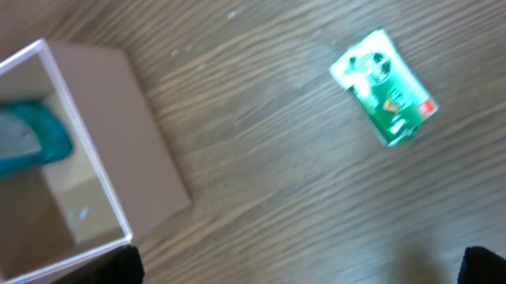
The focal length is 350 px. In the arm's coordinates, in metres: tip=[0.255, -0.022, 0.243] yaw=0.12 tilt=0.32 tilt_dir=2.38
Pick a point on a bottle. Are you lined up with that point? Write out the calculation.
Bottle: pixel (12, 136)
Going straight down, the gripper lands at: (350, 127)
Error right in the picture ≈ -0.346 m
Error up in the picture ≈ -0.014 m
Picture right, in the arm's axes = (cos(yaw), sin(yaw)) = (cos(0.12), sin(0.12)) = (0.993, 0.120)
Picture up, in the arm's axes = (-sin(yaw), cos(yaw)) = (-0.120, 0.993)
Move = error right * picture right + error up * picture up = -0.346 * (0.993, 0.120) + (-0.014) * (-0.120, 0.993) = (-0.342, -0.055) m
Target = tip + move = (0.255, -0.022) + (-0.342, -0.055) = (-0.087, -0.077) m
Length of the move = sqrt((-0.342)^2 + (-0.055)^2) = 0.346 m
Lined up (within 0.02 m)? 0.346 >= 0.02, so no
